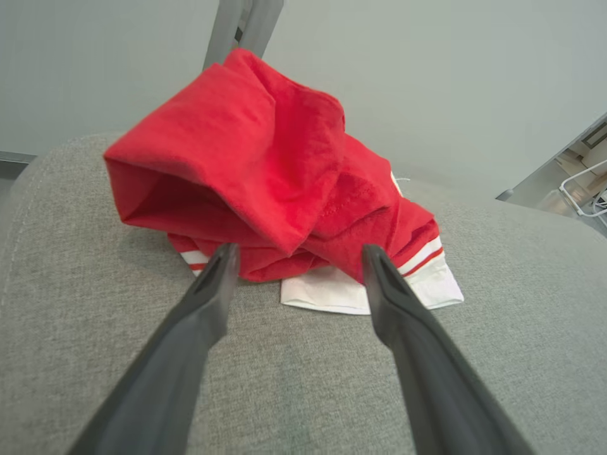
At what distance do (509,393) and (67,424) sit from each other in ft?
0.811

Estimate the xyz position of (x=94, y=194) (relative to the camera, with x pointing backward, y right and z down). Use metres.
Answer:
(-0.181, -0.128, -0.020)

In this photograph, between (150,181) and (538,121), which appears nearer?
(150,181)

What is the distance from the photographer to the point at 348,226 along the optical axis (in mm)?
155

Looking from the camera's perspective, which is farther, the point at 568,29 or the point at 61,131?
the point at 568,29

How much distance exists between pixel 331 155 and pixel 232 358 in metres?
0.107

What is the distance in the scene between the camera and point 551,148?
0.902 meters

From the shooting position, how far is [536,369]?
0.234m

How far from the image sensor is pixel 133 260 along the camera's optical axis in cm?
16.0

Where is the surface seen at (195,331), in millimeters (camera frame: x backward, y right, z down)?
(-74, -26, 26)

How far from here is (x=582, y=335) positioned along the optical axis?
0.305 meters

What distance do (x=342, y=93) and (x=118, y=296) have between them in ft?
1.706

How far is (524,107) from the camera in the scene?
72.6 cm

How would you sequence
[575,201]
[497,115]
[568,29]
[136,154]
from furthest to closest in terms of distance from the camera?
[575,201]
[497,115]
[568,29]
[136,154]

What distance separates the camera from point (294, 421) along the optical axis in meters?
0.138

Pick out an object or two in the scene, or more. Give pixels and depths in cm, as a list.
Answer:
- grey seat (295, 380): 15.0 cm

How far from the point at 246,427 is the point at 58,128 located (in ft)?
1.752

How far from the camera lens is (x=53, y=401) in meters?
0.115
